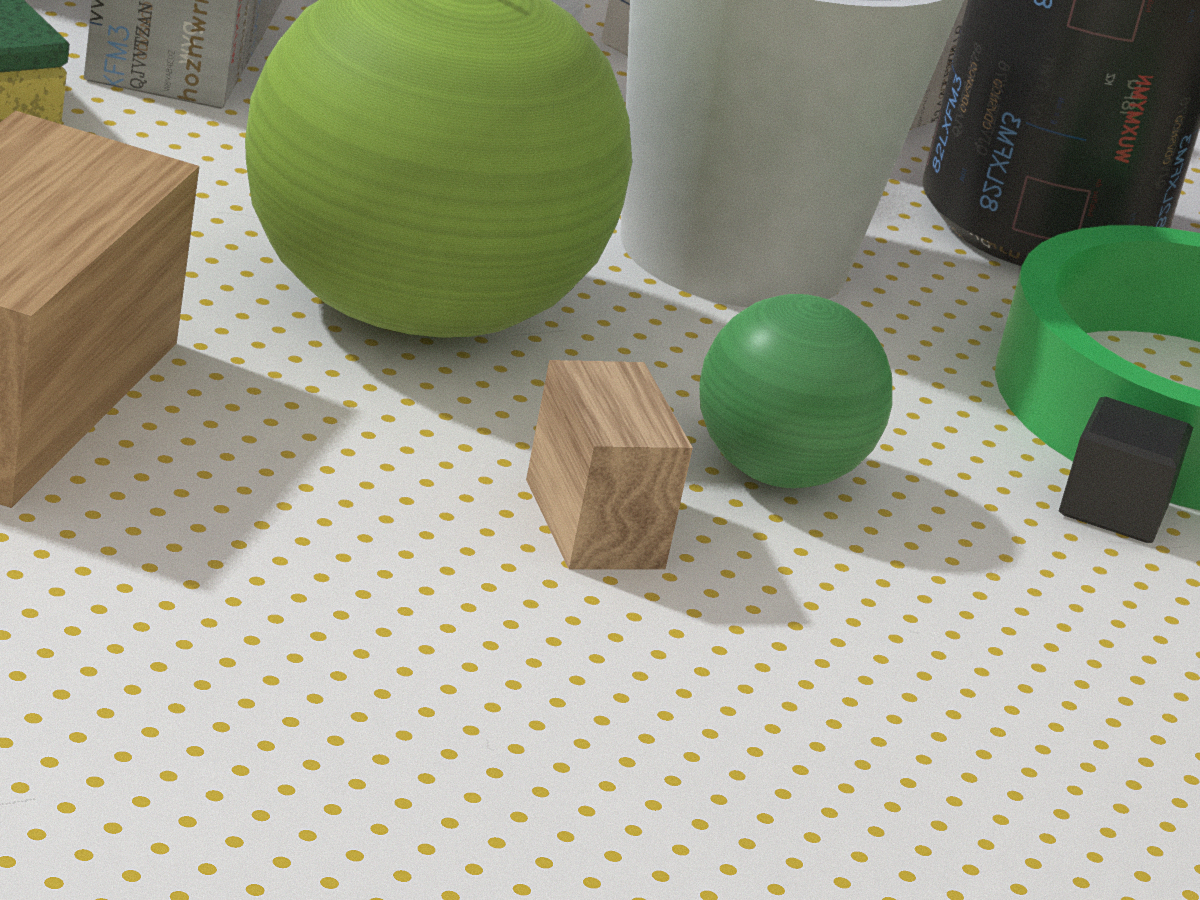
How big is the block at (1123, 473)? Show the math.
True span ≈ 2.7 cm
Endpoints: (1105, 529), (1144, 409)
Span in pixels = √((1144 - 1105)² + (529 - 409)²) = 126 px
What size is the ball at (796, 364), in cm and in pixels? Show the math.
True span ≈ 3.9 cm
Endpoints: (796, 294), (796, 487)
Span in pixels = 487 - 294 = 193 px
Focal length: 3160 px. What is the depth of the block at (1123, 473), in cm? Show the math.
Depth = focal length · true span / span in pixels = 3160 · 2.7 / 126 = 67.7 cm
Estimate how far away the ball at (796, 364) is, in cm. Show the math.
Depth = focal length · true span / span in pixels = 3160 · 3.9 / 193 = 63.9 cm
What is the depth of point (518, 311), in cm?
66.5
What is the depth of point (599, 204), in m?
0.659
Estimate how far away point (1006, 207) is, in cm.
76.0
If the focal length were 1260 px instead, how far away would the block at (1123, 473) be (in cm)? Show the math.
Depth = focal length · true span / span in pixels = 1260 · 2.7 / 126 = 27.0 cm
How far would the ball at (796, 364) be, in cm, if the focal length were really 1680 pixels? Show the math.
Depth = focal length · true span / span in pixels = 1680 · 3.9 / 193 = 33.9 cm
